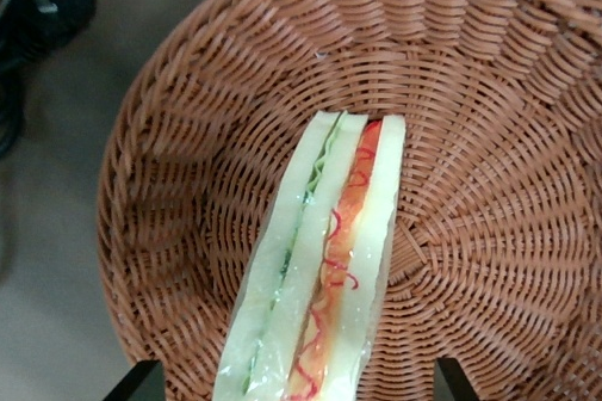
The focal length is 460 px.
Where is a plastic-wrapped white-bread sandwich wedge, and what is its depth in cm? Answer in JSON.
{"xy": [312, 285], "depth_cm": 17.9}
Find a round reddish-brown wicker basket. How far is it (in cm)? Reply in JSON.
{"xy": [546, 228], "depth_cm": 24.2}
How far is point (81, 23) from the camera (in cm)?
25.3
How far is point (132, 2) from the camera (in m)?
0.256
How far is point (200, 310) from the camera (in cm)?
27.5
